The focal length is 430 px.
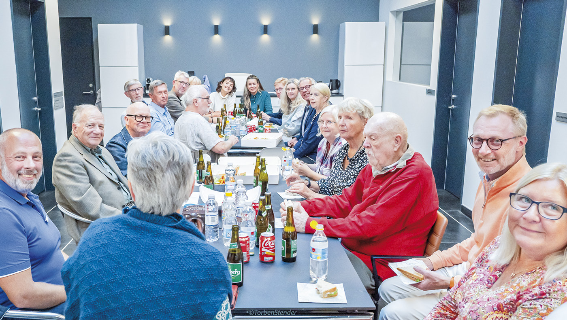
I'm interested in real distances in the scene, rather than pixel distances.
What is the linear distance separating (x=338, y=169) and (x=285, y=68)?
6.31 m

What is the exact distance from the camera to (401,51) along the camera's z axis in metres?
8.30

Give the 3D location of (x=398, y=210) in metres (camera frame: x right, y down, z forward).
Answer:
(0.61, 0.27, 2.29)

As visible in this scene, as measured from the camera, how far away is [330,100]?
8.54 m

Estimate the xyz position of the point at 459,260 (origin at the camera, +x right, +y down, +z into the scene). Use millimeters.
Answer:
(918, 525, 2260)

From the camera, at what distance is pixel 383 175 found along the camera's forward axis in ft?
8.21

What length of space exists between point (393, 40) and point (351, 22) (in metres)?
1.08

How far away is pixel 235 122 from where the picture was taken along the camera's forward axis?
570 centimetres

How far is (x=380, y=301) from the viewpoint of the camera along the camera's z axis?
2.32m

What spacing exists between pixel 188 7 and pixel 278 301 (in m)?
8.39

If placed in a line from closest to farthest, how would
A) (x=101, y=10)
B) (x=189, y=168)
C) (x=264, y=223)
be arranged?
(x=189, y=168) → (x=264, y=223) → (x=101, y=10)

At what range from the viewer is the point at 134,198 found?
1342 millimetres

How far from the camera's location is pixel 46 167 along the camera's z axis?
578 cm

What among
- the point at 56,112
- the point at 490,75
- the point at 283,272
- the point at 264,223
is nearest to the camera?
the point at 283,272

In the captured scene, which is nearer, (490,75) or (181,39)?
(490,75)

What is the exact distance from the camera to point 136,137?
11.7 feet

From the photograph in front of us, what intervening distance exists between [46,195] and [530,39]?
5750mm

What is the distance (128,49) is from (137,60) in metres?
0.24

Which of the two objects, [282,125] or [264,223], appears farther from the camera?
[282,125]

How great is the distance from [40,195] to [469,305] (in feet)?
17.9

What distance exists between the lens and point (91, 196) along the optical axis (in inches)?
101

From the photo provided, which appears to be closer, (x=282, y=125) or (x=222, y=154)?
(x=222, y=154)

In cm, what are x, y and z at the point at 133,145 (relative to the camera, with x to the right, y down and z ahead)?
(-47, -4, 136)
